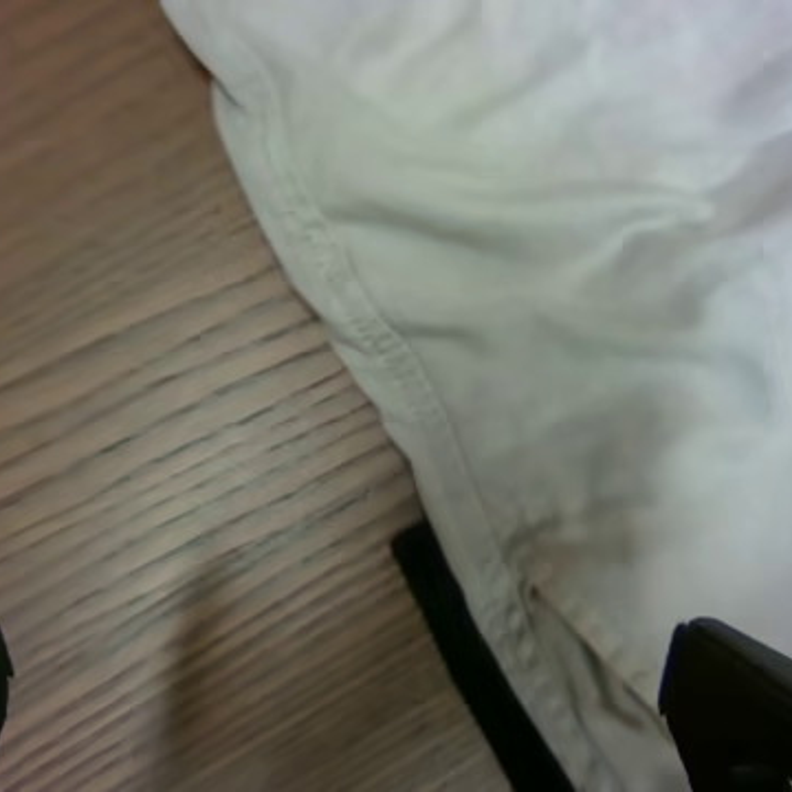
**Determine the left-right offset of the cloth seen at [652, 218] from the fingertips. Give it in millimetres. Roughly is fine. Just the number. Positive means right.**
73

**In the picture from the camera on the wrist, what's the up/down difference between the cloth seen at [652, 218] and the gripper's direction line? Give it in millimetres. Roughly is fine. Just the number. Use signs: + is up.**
39

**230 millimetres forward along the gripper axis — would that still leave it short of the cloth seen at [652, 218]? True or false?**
False.

